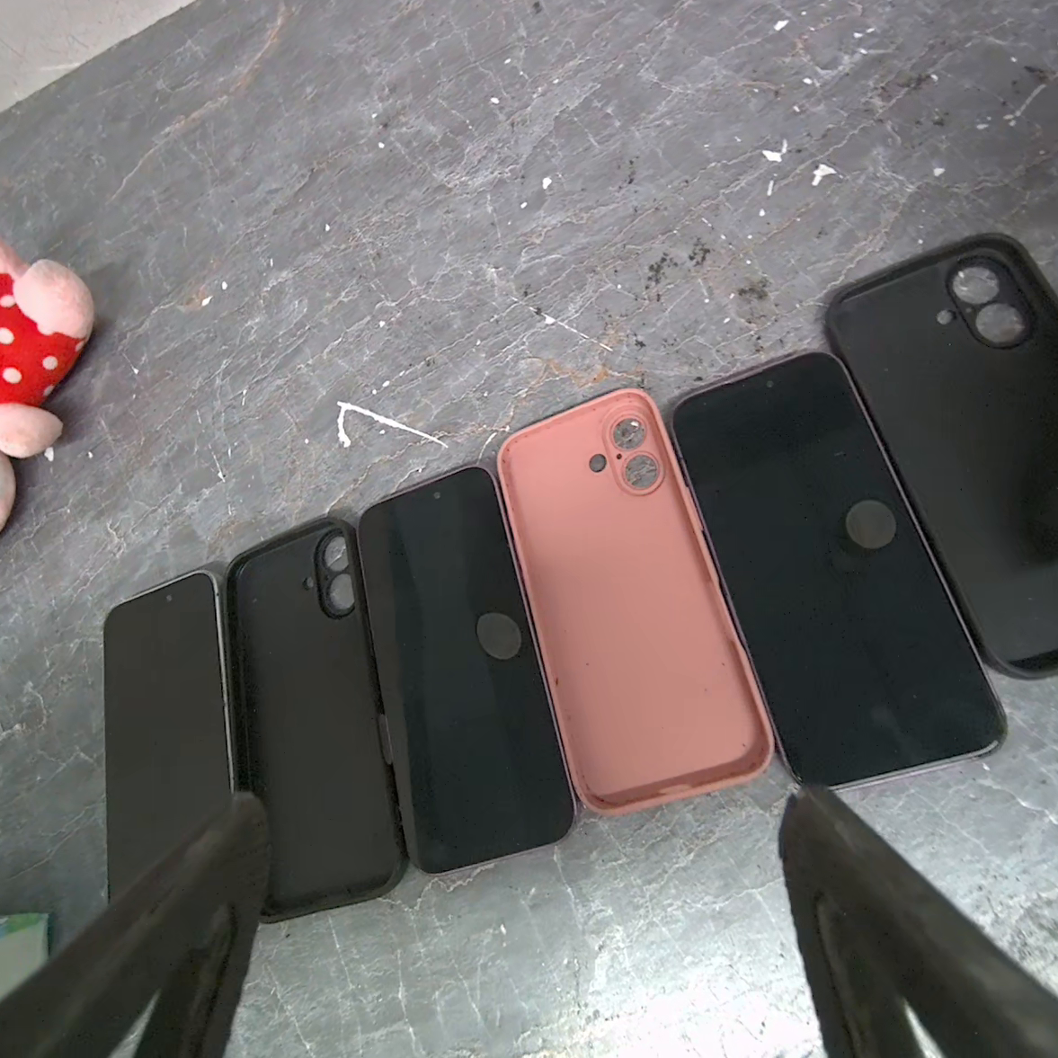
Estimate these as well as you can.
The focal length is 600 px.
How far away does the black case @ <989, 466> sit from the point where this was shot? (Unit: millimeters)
Around 227 mm.
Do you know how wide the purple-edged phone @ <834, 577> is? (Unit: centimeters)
I'd estimate 7.3 cm.
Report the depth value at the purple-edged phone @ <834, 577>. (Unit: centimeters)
It's about 23.0 cm away.
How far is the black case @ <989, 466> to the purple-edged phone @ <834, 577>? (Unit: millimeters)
Just about 69 mm.
